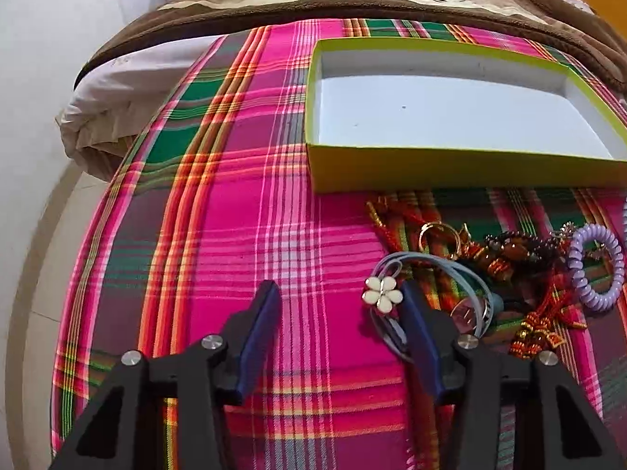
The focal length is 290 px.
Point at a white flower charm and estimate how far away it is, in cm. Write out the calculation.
Pixel: (382, 294)
Opposite edges: (368, 278), (394, 305)
Span in pixels = √((394 − 368)² + (305 − 278)²) = 37 px
Actual span ≈ 1.5 cm
Distance from the camera = focal length × actual span ÷ span in pixels = 290 × 1.5 ÷ 37 = 11.8 cm
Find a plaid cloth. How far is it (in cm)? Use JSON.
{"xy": [211, 208], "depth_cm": 15.3}
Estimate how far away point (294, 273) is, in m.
0.131
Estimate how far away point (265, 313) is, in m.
0.098
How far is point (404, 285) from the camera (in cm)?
11.1
